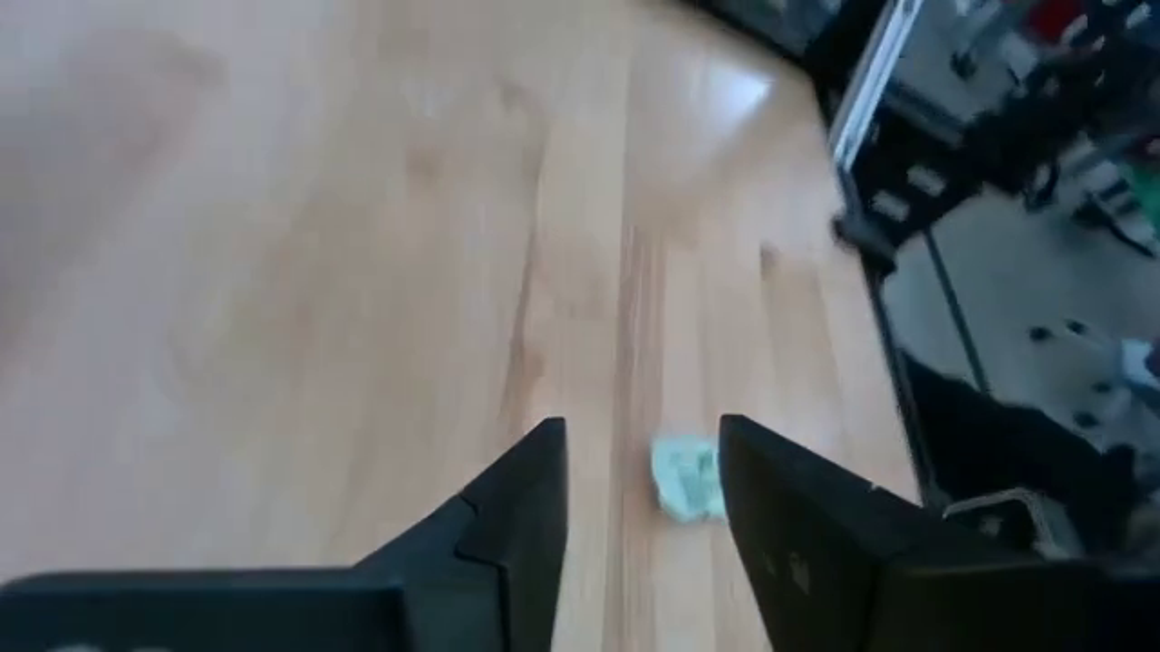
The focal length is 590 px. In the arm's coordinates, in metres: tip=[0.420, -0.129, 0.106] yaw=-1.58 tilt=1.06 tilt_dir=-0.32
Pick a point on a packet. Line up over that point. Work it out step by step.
Packet: pixel (686, 475)
Spot straight below the gripper: (458, 565)
Error right in the picture ≈ 0.088 m
Error up in the picture ≈ 0.044 m
Picture right, in the arm's axes = (cos(yaw), sin(yaw)) = (cos(-1.58), sin(-1.58)) = (-0.009, -1.000)
Picture up, in the arm's axes = (-sin(yaw), cos(yaw)) = (1.000, -0.009)
Move = error right × picture right + error up × picture up = 0.088 × (-0.009, -1.000) + 0.044 × (1.000, -0.009) = (0.043, -0.088) m
Goal = tip + move = (0.420, -0.129) + (0.043, -0.088) = (0.463, -0.217) m
Distance to move = √(0.043² + (-0.088)²) = 0.098 m
Lined up before the move (within 0.02 m)? 0.098 ≥ 0.02, so no
